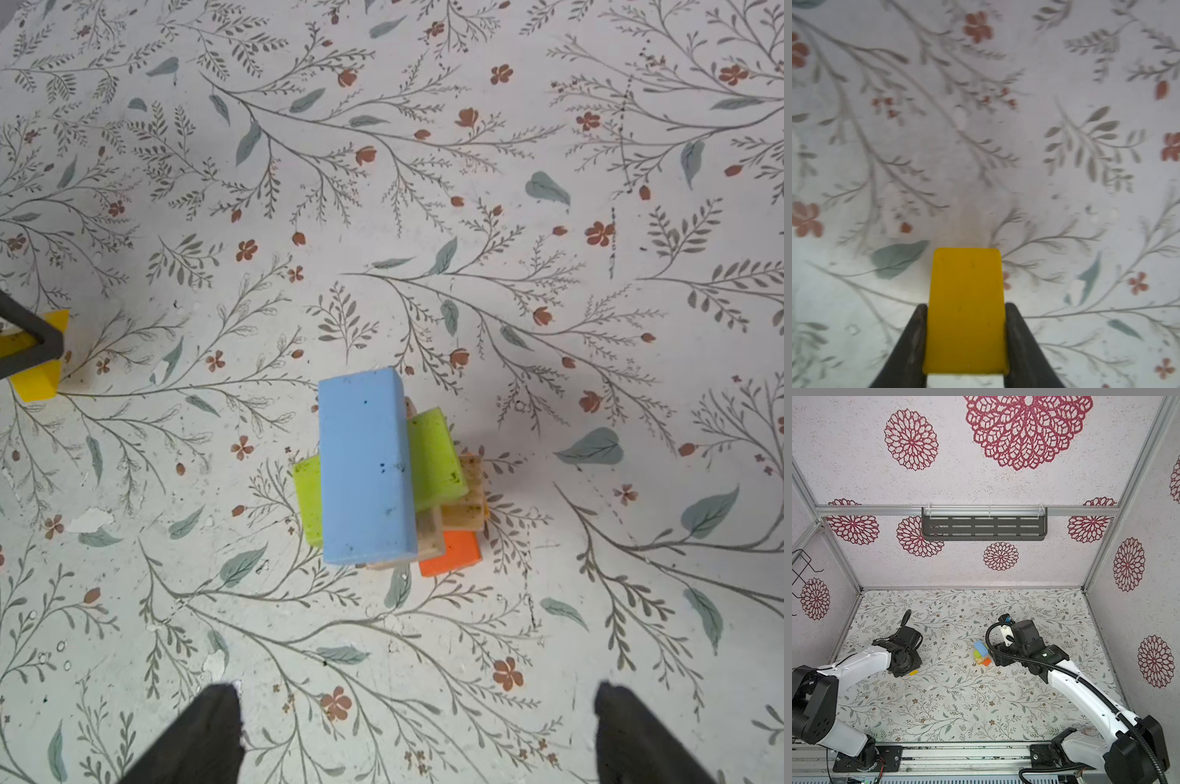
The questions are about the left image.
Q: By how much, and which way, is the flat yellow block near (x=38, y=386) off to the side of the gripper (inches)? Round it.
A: For the flat yellow block near (x=38, y=386): 10 inches left.
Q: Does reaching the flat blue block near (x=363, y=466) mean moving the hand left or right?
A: It's left for the flat blue block near (x=363, y=466).
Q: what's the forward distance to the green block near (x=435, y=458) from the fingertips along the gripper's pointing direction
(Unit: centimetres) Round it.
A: That'd be 10 centimetres.
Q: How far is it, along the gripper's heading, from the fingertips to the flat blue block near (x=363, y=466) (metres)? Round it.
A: Roughly 0.09 metres.
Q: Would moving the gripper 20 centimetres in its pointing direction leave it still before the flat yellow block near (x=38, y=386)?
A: yes
